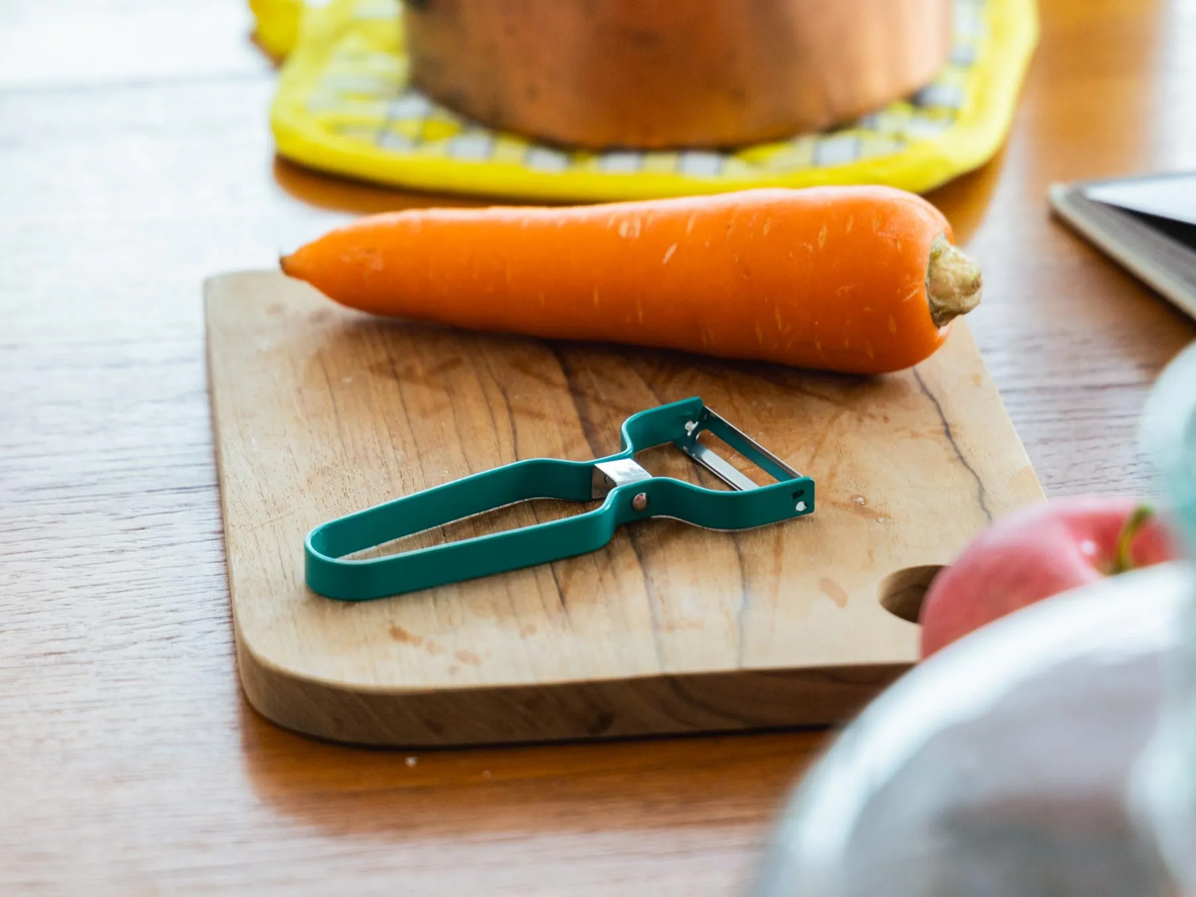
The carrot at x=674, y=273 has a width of 0.04 meters.
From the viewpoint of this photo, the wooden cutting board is 0.52 meters away.
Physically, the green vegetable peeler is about 0.13 meters in length.
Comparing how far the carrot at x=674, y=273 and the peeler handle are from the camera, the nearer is the peeler handle.
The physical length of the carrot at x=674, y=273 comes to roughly 0.21 meters.
